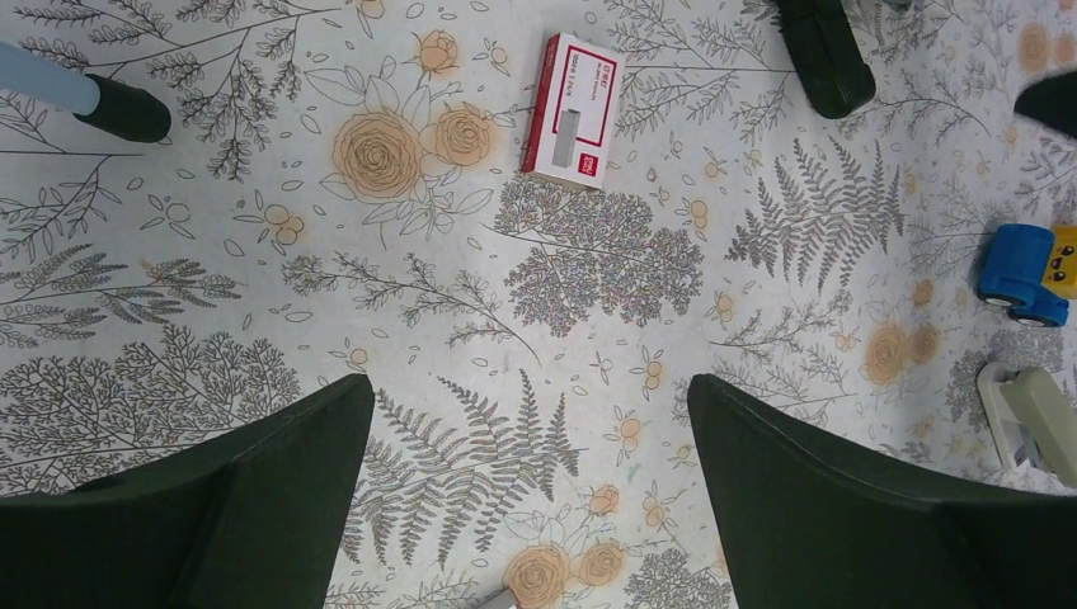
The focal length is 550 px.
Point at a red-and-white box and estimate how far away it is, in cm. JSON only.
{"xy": [573, 119], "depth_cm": 26.5}
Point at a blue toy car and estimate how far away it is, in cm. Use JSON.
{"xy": [1011, 288], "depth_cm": 39.7}
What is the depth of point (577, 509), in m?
0.31
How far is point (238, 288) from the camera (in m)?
0.23
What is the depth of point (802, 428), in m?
0.10
